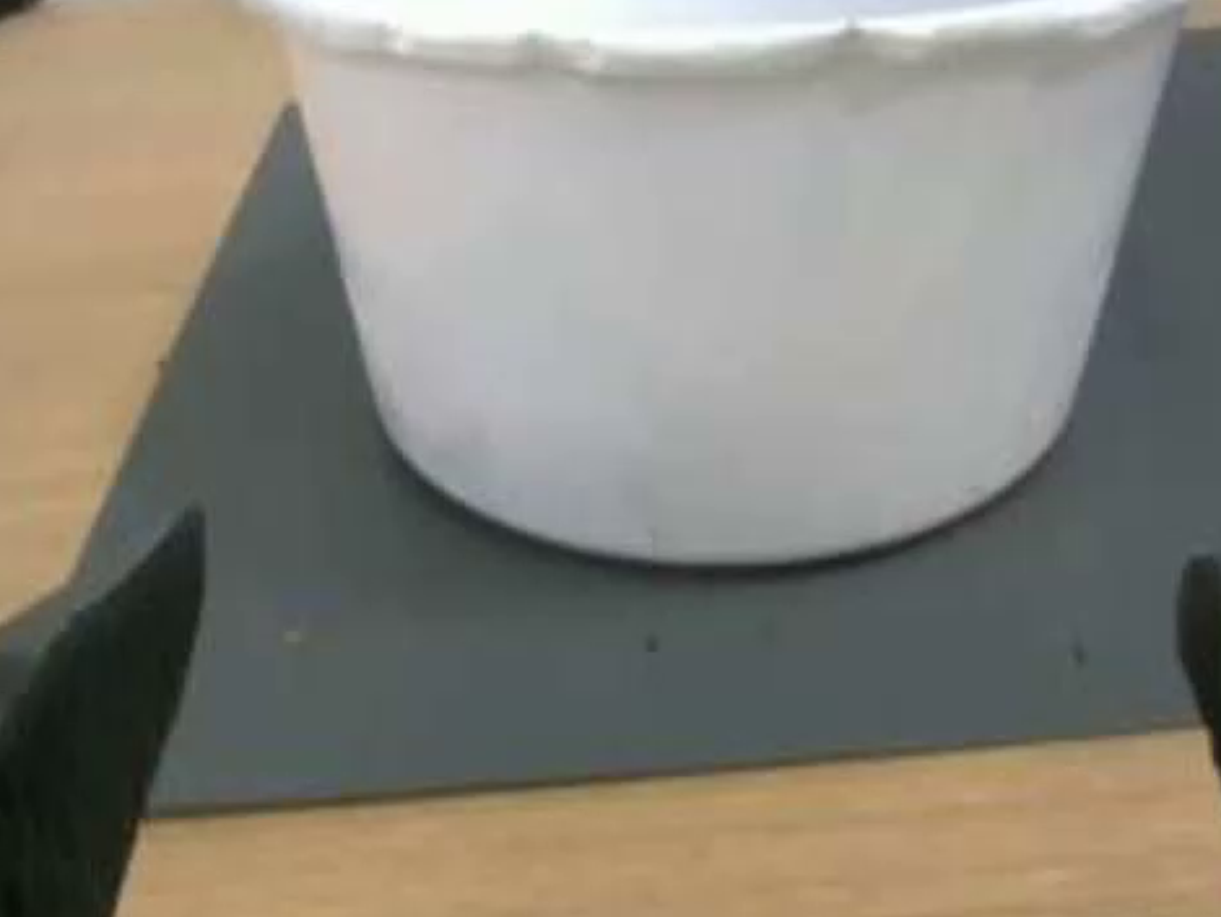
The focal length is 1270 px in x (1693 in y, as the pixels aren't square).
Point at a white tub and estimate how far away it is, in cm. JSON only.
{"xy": [733, 131], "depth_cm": 22.6}
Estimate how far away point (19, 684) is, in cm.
9.6
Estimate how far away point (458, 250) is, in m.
0.26
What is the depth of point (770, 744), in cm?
24.7
